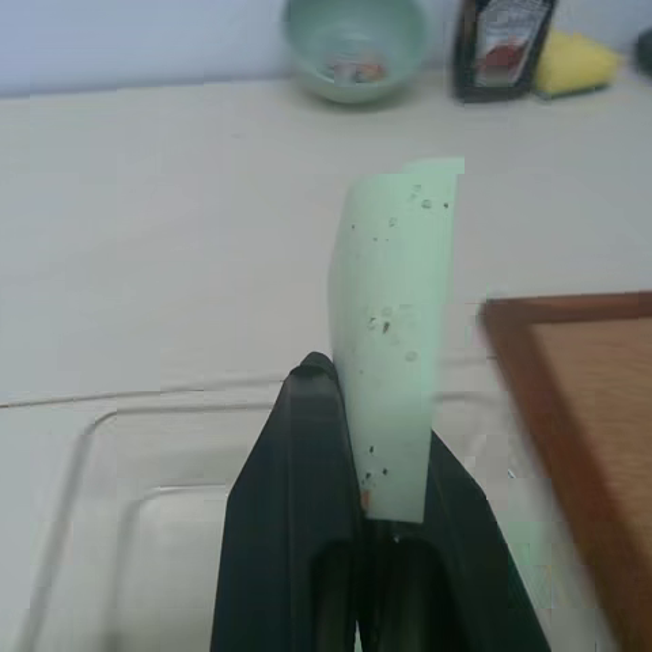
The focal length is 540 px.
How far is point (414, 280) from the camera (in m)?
0.068
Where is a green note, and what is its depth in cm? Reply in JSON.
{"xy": [395, 326], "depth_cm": 6.8}
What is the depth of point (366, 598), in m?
0.062
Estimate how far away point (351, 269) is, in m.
0.077
